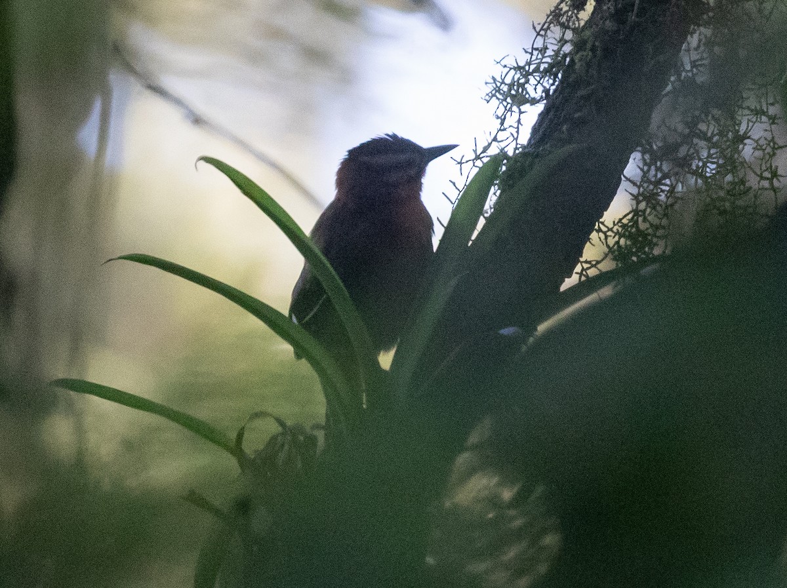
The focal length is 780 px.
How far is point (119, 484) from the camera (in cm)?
32.9
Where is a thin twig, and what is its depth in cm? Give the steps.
Position in the image: (208, 122)
Edges: (111, 46), (321, 202)
Size in pixels = sqrt((321 - 111)^2 + (202 - 46)^2) = 262 px
Actual size ≈ 11.1 cm
Distance from the camera = focal length * actual size / size in pixels = 780 * 11.1 / 262 = 33.0 cm
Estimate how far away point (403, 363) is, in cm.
30.8
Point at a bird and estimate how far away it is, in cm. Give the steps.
Position in the image: (370, 244)
Edges: (338, 358), (402, 138)
Size in pixels = sqrt((402 - 338)^2 + (358 - 138)^2) = 229 px
Actual size ≈ 9.8 cm
Distance from the camera = focal length * actual size / size in pixels = 780 * 9.8 / 229 = 33.4 cm
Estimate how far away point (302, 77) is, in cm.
33.7
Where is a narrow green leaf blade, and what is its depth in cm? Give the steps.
Position in the image: (443, 274)
Edges: (396, 394), (497, 154)
Size in pixels = sqrt((497 - 396)^2 + (394 - 154)^2) = 260 px
Actual size ≈ 10.3 cm
Distance from the camera = focal length * actual size / size in pixels = 780 * 10.3 / 260 = 30.9 cm
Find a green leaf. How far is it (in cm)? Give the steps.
Position in the image: (315, 267)
Edges: (207, 156), (377, 371)
Size in pixels = sqrt((377 - 207)^2 + (371 - 156)^2) = 274 px
Actual size ≈ 10.3 cm
Distance from the camera = focal length * actual size / size in pixels = 780 * 10.3 / 274 = 29.3 cm
